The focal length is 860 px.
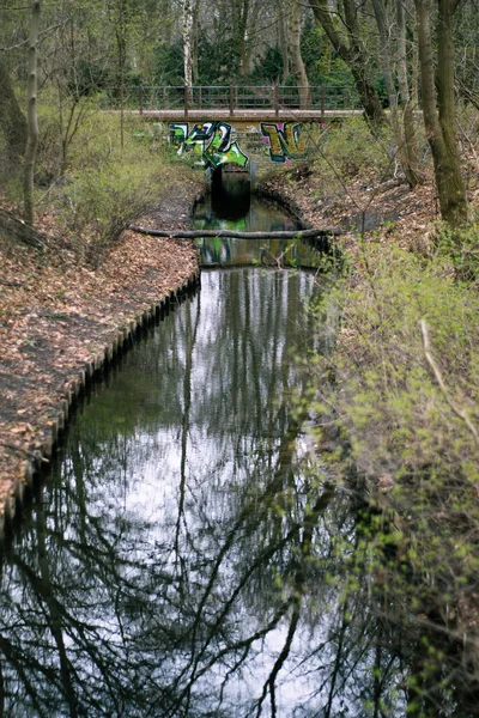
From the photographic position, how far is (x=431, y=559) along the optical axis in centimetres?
745

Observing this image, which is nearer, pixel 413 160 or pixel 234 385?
pixel 234 385

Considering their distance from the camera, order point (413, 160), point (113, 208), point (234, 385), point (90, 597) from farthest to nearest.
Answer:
point (413, 160), point (113, 208), point (234, 385), point (90, 597)

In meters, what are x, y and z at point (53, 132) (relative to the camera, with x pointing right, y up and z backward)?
(-5.07, 6.18, -23.52)

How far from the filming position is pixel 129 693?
7496mm

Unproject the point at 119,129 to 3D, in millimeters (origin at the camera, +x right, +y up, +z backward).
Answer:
(-3651, 6956, -26203)

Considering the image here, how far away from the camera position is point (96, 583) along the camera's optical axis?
30.0 ft

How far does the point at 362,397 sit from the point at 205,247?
21470 mm

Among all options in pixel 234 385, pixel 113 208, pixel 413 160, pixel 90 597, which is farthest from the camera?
pixel 413 160

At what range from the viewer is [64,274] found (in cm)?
1828

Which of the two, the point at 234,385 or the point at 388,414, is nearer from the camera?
the point at 388,414

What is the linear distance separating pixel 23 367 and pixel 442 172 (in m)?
7.87

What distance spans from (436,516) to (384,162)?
843 inches

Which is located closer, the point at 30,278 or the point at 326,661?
the point at 326,661

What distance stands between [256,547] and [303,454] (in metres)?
2.35

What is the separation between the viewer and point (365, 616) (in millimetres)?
8109

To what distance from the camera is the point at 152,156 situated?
91.4ft

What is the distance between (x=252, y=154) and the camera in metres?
42.8

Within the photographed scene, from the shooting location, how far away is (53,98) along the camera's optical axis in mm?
23141

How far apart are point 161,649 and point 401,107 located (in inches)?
798

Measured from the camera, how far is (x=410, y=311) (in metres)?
9.05

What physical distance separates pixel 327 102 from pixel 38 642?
36.9 metres

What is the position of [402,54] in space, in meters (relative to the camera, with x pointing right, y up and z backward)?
(4.23, 7.88, -22.34)
